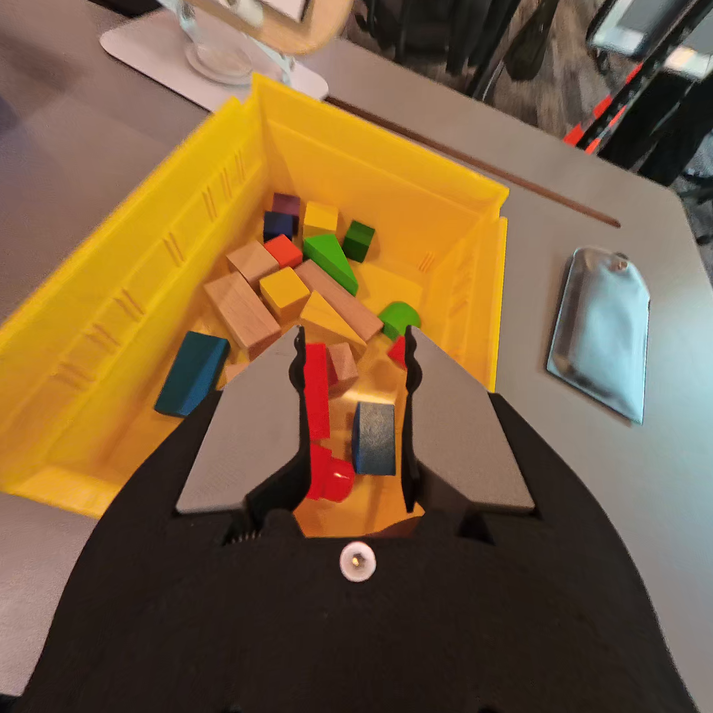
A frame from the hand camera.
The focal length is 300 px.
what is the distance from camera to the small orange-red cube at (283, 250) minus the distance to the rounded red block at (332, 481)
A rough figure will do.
Roughly 61 mm farther from the camera.
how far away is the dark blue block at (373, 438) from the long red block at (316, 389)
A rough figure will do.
Around 57 mm.
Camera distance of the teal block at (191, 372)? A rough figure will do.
About 210 mm from the camera.
